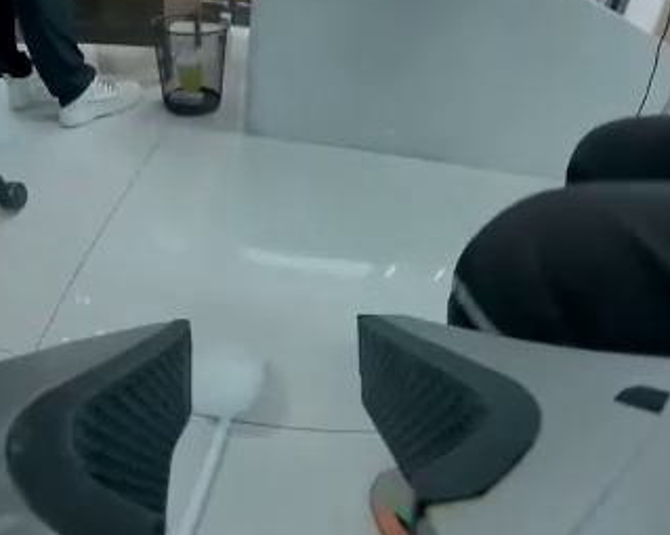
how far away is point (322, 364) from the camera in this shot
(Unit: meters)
Estimated at 0.498 meters.
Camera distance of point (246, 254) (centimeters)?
57.0 centimeters from the camera.
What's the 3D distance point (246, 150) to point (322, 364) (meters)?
Roughly 0.539 meters.
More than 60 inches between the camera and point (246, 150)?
No
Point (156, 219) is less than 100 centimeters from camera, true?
Yes
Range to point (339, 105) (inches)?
29.1 inches from the camera.
